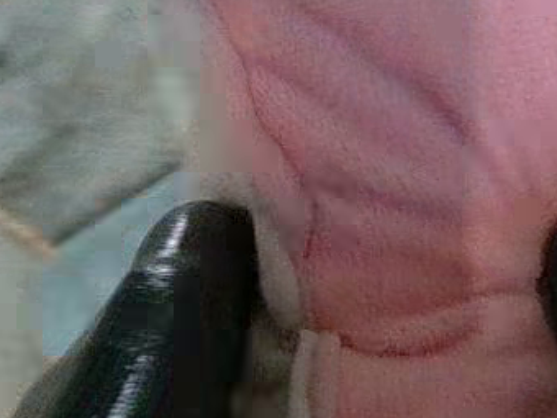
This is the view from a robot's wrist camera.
Query: For this image, determine the depth of the pink fabric near (456, 182). (Unit: centimeters) Digits only.
Result: 8.5
Query: What's the range from the camera to the spot at (266, 23)? (Unit: centimeters) Digits only.
Result: 8.5
Query: How far off is the spot at (269, 140) from whoever took this picture? (Unit: centimeters) Digits only.
Result: 8.7
Query: How far are the spot at (269, 140) and the spot at (266, 23) from each other? (Unit: centimeters) Digits only.
Result: 1.5
Query: Please report the distance between the lens and the spot at (315, 109). (Unit: centimeters) Digits only.
Result: 8.5
Query: Need depth of the spot at (344, 166) from the camera. (Unit: centimeters) Digits only.
Result: 8.5
Query: What is the depth value of the spot at (253, 4)? (Unit: centimeters) Digits only.
Result: 8.6
